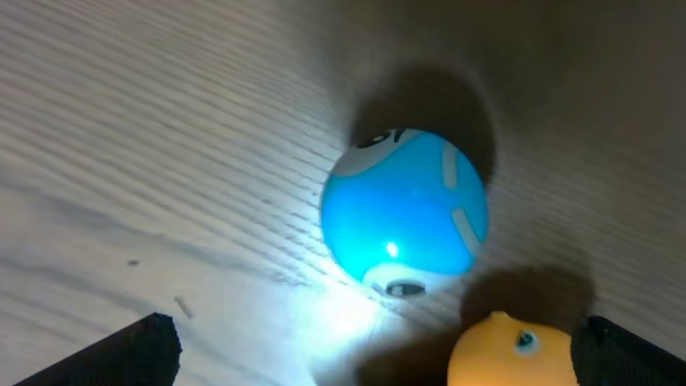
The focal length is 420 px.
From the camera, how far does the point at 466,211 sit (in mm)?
130

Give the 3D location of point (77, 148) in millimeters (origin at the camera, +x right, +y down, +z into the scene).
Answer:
(-124, -21, 203)

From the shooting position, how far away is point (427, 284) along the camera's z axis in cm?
13.3

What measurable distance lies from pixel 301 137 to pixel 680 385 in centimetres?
15.0

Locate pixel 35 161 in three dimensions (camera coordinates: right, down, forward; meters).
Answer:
(-0.146, -0.015, 0.209)

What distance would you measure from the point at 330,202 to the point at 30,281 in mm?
191

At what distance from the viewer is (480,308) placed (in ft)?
0.627

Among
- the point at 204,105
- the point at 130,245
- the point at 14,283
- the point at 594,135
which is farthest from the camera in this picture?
the point at 14,283

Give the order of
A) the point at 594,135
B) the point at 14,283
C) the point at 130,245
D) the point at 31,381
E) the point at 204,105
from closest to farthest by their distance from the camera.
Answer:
the point at 31,381, the point at 594,135, the point at 204,105, the point at 130,245, the point at 14,283

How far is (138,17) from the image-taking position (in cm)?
17.9

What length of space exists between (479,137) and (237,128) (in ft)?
0.337

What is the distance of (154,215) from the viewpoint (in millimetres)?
207

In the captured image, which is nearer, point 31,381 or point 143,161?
point 31,381

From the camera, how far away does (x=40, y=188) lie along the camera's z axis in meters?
0.213

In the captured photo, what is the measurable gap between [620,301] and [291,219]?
15.2 cm

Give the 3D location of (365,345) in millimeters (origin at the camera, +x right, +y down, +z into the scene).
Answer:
(11, 75, 208)

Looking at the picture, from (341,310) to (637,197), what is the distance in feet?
0.456

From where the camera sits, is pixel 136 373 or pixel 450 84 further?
pixel 450 84

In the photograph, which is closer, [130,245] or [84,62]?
[84,62]

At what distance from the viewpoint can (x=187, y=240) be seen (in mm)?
207

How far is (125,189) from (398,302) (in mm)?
140

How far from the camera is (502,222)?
0.177m

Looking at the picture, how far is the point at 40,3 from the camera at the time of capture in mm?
185
